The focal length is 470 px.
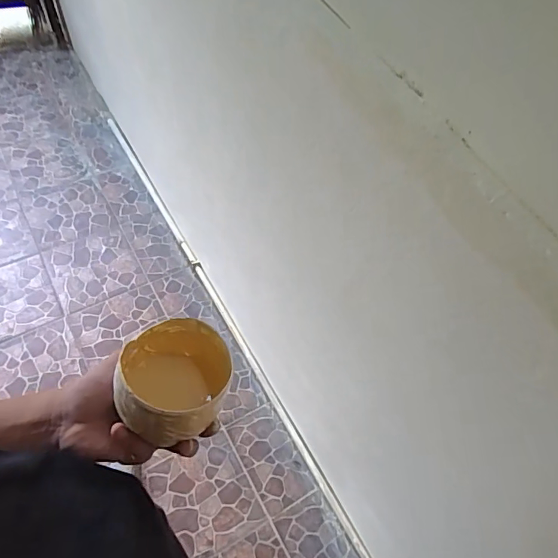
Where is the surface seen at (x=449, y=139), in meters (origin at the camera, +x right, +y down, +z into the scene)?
(0.179, -0.147, 0.493)

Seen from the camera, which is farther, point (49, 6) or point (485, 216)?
point (49, 6)

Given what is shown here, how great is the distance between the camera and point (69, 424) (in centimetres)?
42.3

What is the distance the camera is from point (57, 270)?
68.82 inches

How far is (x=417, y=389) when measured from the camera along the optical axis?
2.283 ft

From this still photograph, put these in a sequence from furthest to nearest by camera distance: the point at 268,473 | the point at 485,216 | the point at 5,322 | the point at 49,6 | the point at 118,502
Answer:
the point at 49,6, the point at 5,322, the point at 268,473, the point at 485,216, the point at 118,502

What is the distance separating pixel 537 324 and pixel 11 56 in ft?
9.030

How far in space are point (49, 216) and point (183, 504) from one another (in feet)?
3.936

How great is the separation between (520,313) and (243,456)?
113.8 centimetres

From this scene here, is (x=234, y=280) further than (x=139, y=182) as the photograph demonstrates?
No

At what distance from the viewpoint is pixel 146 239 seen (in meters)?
1.856

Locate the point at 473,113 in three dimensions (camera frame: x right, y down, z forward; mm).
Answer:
(198, -169, 477)

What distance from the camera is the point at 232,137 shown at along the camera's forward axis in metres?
1.532

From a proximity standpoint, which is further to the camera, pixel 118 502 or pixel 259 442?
pixel 259 442

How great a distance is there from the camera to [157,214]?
1.926m

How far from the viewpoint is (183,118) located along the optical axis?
1.774 metres

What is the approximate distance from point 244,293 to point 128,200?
27.60 inches

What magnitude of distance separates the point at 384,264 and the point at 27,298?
1.426m

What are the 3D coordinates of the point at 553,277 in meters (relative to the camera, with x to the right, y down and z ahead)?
(0.260, -0.001, 0.441)

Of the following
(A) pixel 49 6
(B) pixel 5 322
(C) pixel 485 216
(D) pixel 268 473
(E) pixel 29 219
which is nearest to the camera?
(C) pixel 485 216

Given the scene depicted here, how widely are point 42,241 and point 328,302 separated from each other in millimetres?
1337

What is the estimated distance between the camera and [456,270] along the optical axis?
53.9cm

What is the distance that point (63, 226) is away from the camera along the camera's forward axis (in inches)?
72.93
